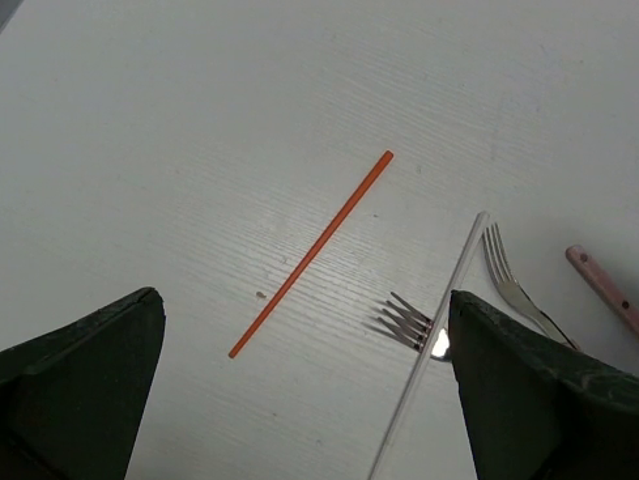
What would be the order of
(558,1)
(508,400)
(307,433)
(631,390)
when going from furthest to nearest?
1. (558,1)
2. (307,433)
3. (508,400)
4. (631,390)

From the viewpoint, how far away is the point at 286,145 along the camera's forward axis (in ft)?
1.255

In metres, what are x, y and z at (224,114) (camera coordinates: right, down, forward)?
(-0.071, -0.093, 0.382)

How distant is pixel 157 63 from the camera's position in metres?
0.384

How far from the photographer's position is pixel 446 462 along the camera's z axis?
34.5cm

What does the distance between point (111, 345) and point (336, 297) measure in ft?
0.836

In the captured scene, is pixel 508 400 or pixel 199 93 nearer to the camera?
pixel 508 400

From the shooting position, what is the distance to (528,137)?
0.413 meters

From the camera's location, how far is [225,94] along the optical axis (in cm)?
38.6

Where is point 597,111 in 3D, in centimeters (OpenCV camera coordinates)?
(23.4, -10.8, 42.8)

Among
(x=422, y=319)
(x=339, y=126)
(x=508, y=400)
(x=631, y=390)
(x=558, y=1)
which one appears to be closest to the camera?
(x=631, y=390)

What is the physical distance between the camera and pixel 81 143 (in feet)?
1.189

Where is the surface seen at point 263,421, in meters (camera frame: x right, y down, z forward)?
(-0.037, 0.119, 0.336)

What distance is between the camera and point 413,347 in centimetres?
36.1

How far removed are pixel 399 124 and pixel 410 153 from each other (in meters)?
0.025

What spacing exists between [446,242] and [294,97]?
0.521ft

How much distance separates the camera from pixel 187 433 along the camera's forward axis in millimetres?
328

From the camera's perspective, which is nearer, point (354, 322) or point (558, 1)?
point (354, 322)

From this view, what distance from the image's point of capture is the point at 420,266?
1.231 ft

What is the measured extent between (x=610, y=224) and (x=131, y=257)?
366 millimetres

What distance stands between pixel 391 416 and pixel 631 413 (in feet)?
0.997

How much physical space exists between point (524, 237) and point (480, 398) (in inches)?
11.86

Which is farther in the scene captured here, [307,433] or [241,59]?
[241,59]
